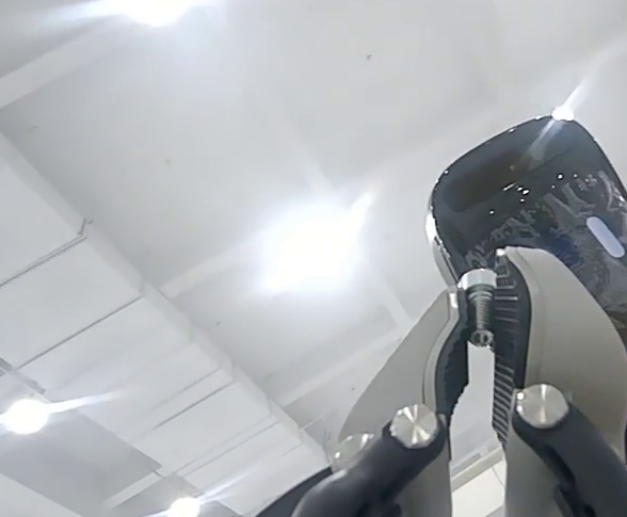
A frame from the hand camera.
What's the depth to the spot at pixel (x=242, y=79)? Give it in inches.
The camera is 135.6 in from the spot at pixel (x=242, y=79).

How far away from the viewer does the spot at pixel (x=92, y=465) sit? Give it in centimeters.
It's about 444.4 cm away.

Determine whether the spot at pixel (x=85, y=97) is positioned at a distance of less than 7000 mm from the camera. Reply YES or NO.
YES

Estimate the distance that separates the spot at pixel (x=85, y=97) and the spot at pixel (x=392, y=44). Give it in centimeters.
I'd say 190.7 cm.

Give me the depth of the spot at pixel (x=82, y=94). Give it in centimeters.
Somewhere near 354.4 cm.

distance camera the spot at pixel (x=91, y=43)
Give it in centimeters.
Approximately 349.5 cm.

